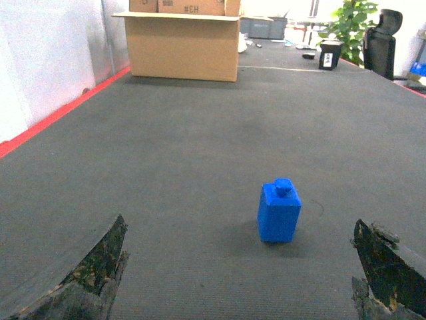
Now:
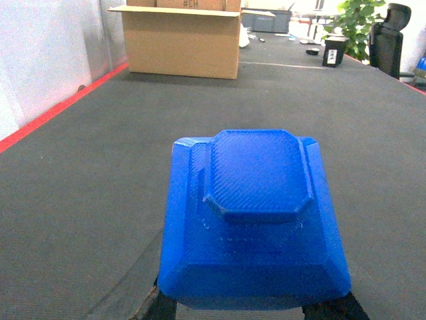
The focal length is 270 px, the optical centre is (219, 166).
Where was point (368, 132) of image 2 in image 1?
[365, 128]
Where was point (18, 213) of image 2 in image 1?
[33, 203]
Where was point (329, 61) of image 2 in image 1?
[325, 64]
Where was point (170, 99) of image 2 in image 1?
[172, 100]
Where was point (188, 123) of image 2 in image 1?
[191, 121]
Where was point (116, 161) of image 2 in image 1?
[125, 156]
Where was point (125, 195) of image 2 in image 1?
[135, 187]
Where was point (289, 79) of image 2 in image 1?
[287, 81]
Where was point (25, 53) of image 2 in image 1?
[34, 56]
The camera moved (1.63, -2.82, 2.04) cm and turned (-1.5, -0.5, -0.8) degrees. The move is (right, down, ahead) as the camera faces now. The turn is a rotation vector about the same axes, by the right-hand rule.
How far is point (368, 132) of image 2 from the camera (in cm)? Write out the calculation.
Same point in image 1: (365, 128)
Lens distortion: small
Without the rotation = (365, 128) rotated by (1.5, 0.5, 0.8) degrees = (369, 123)
Disparity in y = 123 − 132 = -9 px, too small to triangulate
Depth ≈ 75.1 cm
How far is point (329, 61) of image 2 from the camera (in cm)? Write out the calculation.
Same point in image 1: (325, 64)
Lens distortion: small
Without the rotation = (325, 64) rotated by (1.5, 0.5, 0.8) degrees = (330, 57)
Disparity in y = 57 − 61 = -4 px, too small to triangulate
Depth ≈ 146.4 cm
